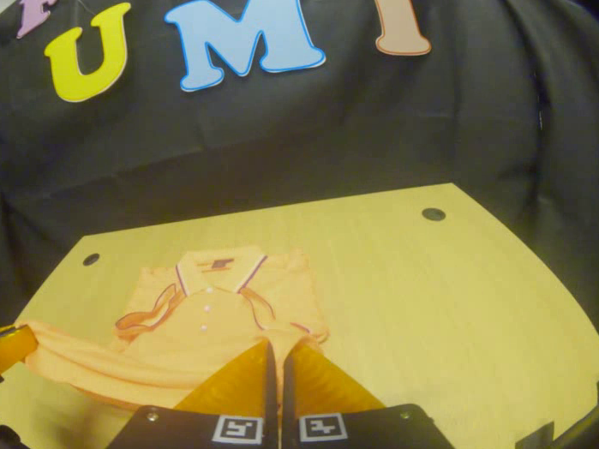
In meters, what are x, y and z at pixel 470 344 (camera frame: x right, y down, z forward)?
(0.227, 0.173, 0.272)

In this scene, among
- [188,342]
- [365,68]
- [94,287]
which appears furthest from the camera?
[365,68]

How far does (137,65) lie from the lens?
46.6 centimetres

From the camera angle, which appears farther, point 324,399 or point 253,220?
point 253,220

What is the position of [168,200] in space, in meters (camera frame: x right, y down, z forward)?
(-0.340, -0.073, 0.653)

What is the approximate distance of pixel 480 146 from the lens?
564 millimetres

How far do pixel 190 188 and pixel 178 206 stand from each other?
0.071 meters

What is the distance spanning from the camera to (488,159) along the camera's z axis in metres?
0.570

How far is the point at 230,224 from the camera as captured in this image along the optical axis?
1.999 ft

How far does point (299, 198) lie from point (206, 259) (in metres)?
0.293

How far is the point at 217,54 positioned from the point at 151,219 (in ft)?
1.700

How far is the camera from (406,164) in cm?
63.1

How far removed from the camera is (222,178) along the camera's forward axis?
25.04 inches

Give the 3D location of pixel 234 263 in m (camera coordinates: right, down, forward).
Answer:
(-0.114, 0.078, 0.468)

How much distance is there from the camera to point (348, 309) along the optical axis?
0.363m

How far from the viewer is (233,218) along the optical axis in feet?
2.076

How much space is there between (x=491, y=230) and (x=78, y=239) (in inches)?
43.56

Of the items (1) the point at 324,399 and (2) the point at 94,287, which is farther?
(2) the point at 94,287

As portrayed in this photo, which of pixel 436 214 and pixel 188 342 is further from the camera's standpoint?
pixel 436 214

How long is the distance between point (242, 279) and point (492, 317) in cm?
39.8

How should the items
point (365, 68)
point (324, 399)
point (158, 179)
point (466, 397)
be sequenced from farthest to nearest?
point (158, 179) → point (365, 68) → point (466, 397) → point (324, 399)

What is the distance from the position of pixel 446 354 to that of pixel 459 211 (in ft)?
1.248

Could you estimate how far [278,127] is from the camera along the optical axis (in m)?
0.581
